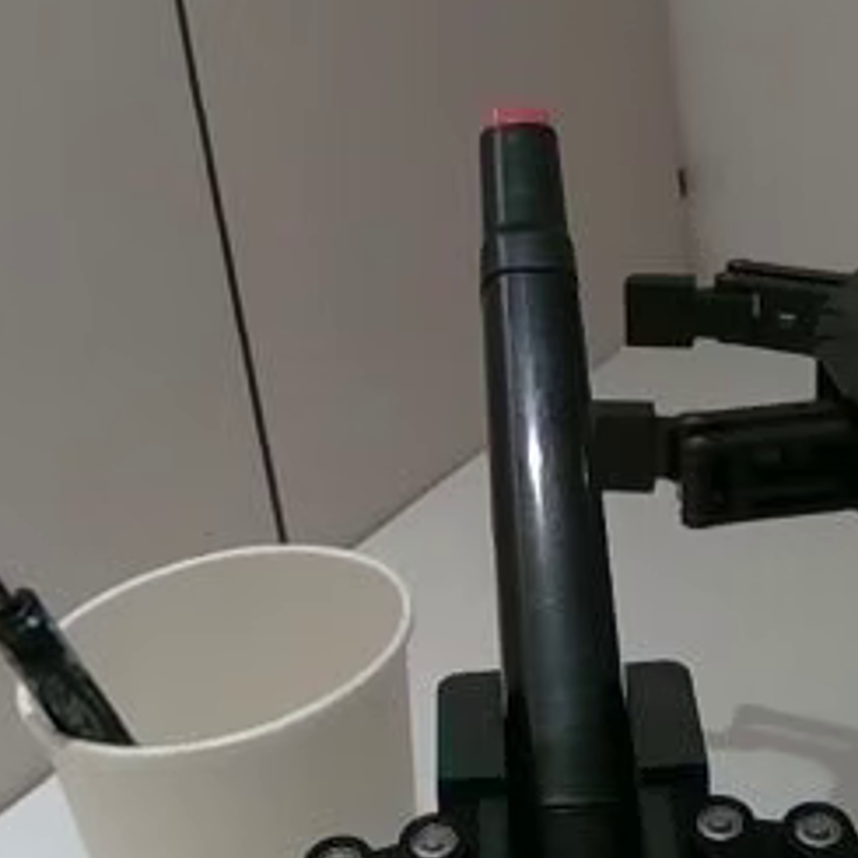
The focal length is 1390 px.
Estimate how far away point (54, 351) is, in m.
0.471
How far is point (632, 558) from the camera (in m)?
0.571
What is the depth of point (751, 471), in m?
0.285
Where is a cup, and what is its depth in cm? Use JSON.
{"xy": [246, 663], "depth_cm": 35.5}
